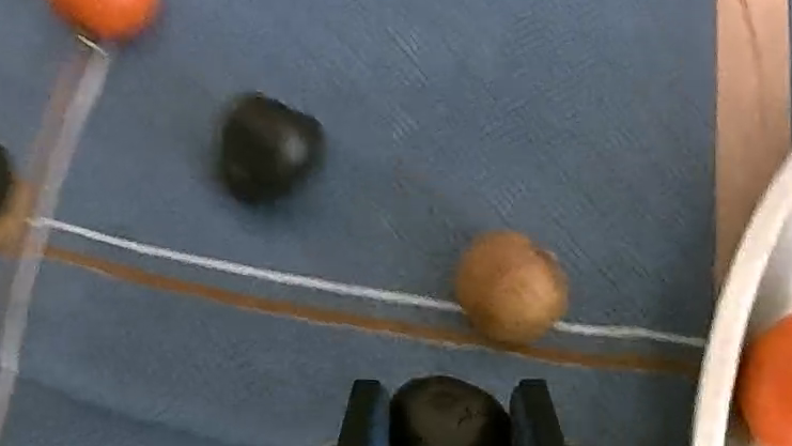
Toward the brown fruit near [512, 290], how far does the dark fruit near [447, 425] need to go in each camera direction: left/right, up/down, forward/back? 1.5 cm to the right, 2.3 cm up, 2.6 cm forward
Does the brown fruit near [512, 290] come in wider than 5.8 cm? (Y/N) N
